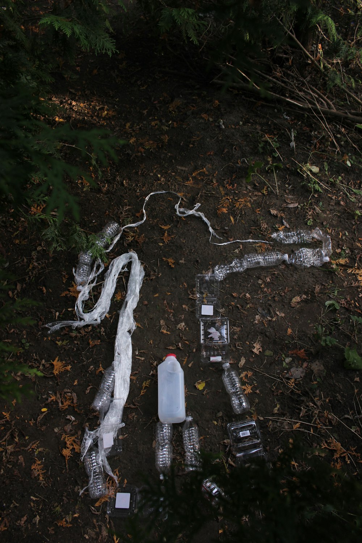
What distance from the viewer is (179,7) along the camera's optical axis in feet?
11.5

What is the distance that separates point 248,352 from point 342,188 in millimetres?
2363

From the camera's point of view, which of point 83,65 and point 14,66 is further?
point 83,65

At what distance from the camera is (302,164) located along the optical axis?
13.9 feet

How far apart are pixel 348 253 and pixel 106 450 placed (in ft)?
10.6

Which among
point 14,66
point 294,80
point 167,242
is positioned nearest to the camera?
point 14,66

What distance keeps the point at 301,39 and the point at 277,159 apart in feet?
5.66

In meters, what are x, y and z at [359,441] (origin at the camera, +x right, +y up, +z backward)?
(1.60, -1.53, -3.05)

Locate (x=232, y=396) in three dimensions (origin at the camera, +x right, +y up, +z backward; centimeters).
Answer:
(48, -117, -318)

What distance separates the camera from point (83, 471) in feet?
9.67

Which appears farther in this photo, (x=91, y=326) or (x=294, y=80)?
(x=294, y=80)

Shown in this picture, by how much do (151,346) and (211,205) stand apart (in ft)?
5.83

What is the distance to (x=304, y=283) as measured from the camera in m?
3.66

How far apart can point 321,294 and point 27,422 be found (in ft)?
10.3

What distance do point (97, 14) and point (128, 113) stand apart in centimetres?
123

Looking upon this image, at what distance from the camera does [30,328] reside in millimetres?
3436

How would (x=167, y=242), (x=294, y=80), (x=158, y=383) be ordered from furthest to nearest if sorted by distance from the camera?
(x=294, y=80) → (x=167, y=242) → (x=158, y=383)

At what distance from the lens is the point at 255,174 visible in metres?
4.16

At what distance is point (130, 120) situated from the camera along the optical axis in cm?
440

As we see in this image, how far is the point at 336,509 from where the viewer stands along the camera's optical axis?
1.83m

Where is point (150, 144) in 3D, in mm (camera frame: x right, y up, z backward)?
(-383, 1588, -4250)

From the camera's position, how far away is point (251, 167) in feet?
12.9

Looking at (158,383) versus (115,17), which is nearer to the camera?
(158,383)
